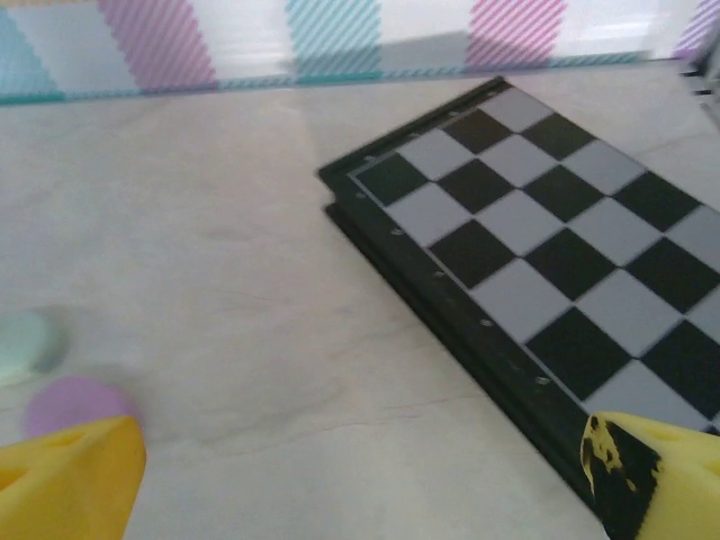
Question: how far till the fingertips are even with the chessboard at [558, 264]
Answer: ~6.5 inches

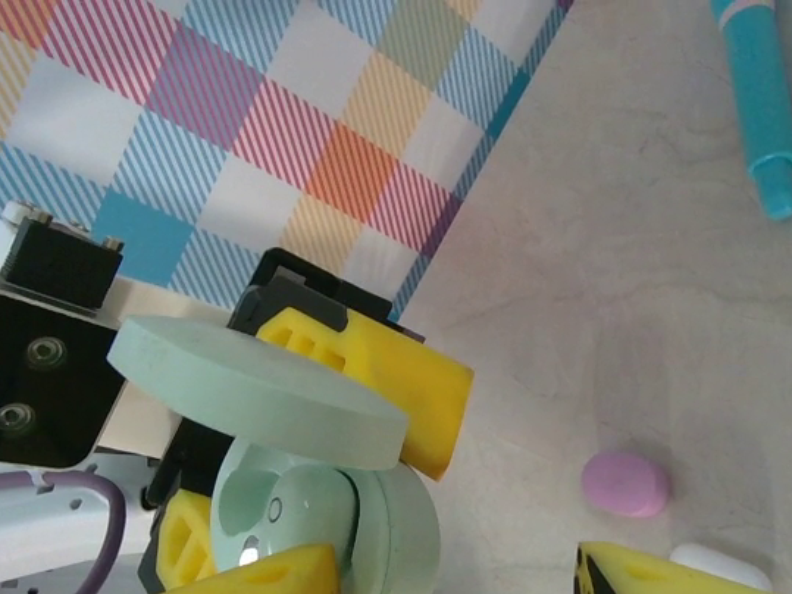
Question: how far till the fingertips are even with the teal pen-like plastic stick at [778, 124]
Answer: ~13.5 inches

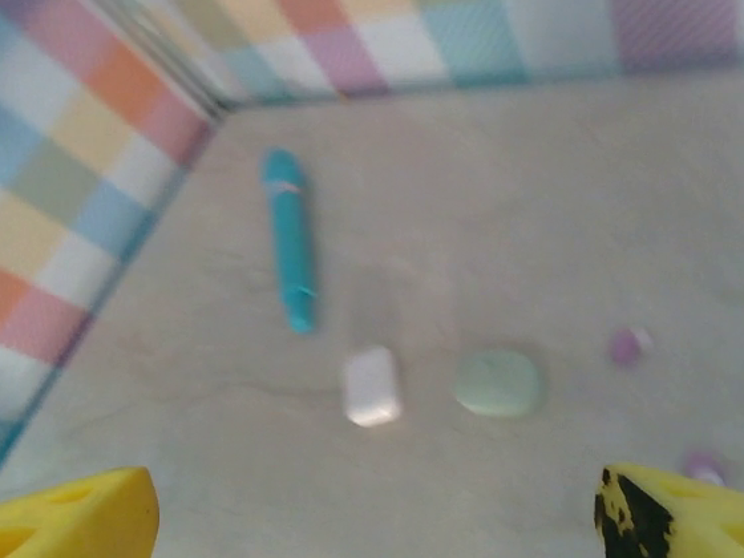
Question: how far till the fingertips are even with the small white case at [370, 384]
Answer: ~10.1 inches

